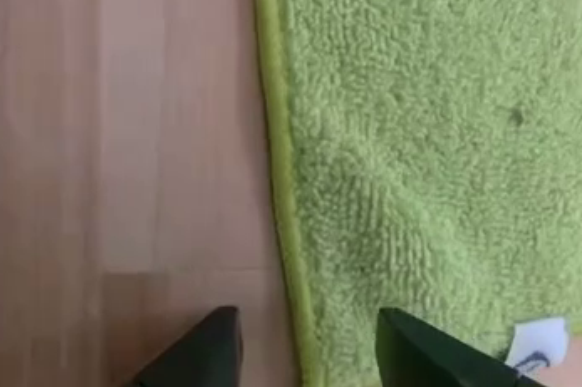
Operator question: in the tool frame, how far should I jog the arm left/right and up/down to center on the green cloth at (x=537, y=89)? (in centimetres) right by 5.8, up by 4.2
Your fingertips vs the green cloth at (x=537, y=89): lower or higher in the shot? lower
